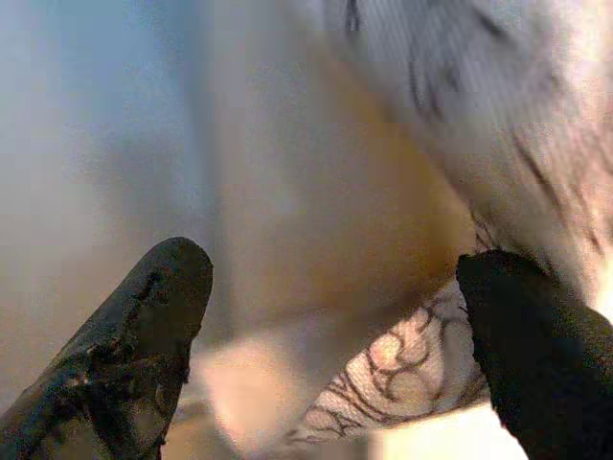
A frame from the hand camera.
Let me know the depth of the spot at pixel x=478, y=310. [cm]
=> The spot at pixel x=478, y=310 sits about 8.7 cm away.
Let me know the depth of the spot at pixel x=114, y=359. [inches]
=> About 2.4 in.
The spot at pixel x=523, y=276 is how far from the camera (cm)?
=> Maybe 7.7 cm.
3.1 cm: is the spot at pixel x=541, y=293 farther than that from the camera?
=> yes
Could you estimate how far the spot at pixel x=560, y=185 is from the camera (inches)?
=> Roughly 2.8 in from the viewpoint.
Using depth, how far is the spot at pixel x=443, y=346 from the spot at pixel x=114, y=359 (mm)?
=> Looks like 74 mm.
